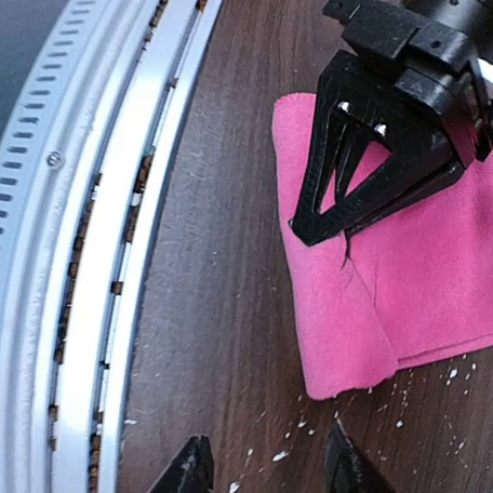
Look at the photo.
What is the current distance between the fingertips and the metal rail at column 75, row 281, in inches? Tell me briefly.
The metal rail at column 75, row 281 is located 6 in from the end effector's fingertips.
